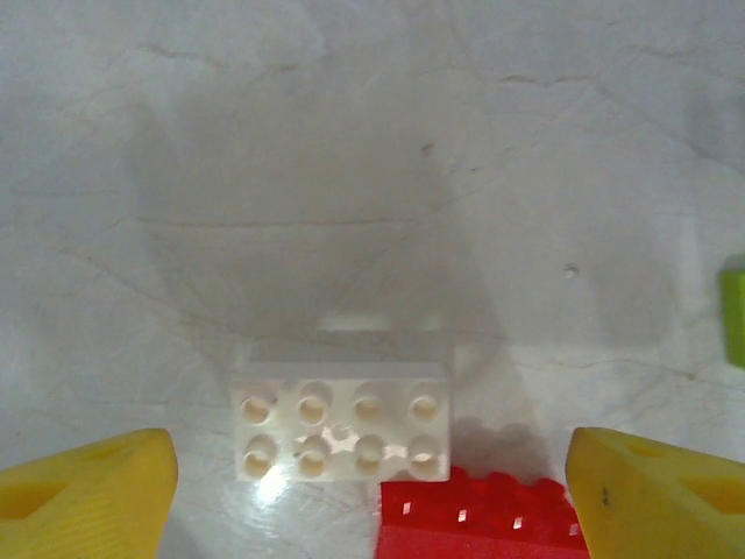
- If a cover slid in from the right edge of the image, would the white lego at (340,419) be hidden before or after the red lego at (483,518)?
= after
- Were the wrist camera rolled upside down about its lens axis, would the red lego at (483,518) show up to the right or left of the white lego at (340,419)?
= left
